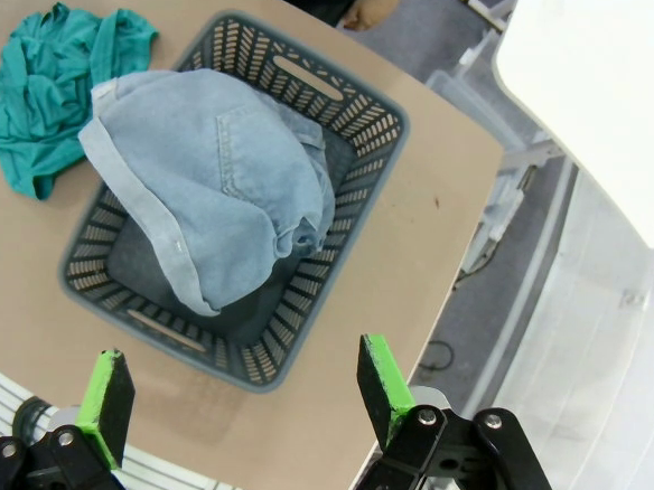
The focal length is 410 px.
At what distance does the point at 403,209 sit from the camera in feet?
1.673

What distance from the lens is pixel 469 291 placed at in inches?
62.12

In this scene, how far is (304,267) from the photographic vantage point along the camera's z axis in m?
0.446

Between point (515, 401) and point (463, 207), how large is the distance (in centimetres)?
129.1

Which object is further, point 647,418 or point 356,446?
point 647,418

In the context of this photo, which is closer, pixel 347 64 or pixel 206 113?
pixel 206 113

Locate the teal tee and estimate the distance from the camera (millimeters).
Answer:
(45, 86), 340 millimeters

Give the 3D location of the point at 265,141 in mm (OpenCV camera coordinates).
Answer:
(-49, -83, 315)

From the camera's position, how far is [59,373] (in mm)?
390

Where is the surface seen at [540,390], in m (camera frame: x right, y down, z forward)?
(0.837, 0.570, 1.372)

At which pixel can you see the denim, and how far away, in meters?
(208, 181), 0.309 meters

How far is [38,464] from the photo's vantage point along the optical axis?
7.4 cm

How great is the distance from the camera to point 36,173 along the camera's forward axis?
0.356 metres

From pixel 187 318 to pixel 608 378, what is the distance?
1.365 metres

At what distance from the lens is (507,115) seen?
5.083 ft

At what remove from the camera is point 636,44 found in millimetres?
728

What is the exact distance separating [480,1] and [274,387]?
1.958 meters

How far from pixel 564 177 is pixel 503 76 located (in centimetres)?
141.1

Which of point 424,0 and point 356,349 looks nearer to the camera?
point 356,349
